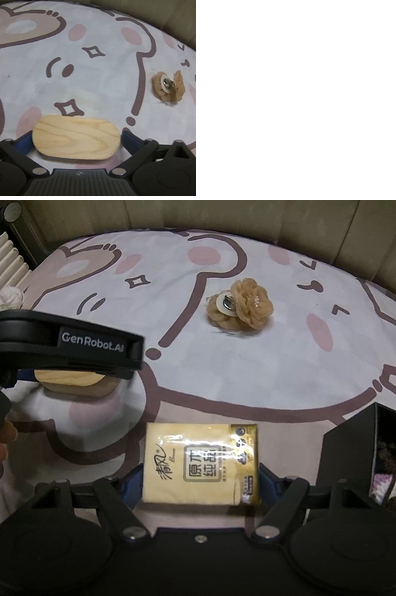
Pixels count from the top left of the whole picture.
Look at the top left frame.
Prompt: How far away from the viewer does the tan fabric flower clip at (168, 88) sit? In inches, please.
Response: 6.8 inches

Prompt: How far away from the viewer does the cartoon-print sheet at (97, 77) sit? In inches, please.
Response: 7.3 inches

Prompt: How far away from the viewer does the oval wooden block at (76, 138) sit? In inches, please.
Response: 5.0 inches

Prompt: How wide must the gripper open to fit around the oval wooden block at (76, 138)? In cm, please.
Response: 4.2 centimetres

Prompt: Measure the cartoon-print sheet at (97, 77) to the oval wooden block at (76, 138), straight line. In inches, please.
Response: 3.7 inches

